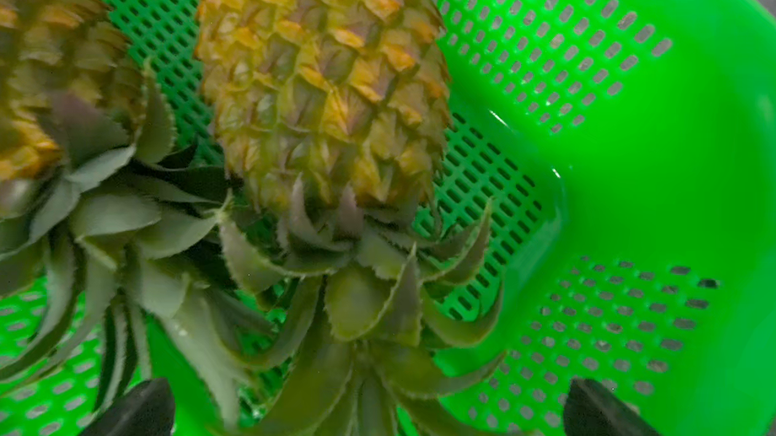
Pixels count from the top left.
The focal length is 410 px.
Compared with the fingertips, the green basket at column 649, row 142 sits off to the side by 11 centimeters right.
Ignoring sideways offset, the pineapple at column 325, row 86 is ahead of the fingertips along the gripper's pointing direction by 6 centimeters.
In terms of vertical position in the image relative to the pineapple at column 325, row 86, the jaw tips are further down.
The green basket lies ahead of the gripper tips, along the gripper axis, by 9 centimeters.
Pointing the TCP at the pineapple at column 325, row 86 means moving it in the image up.
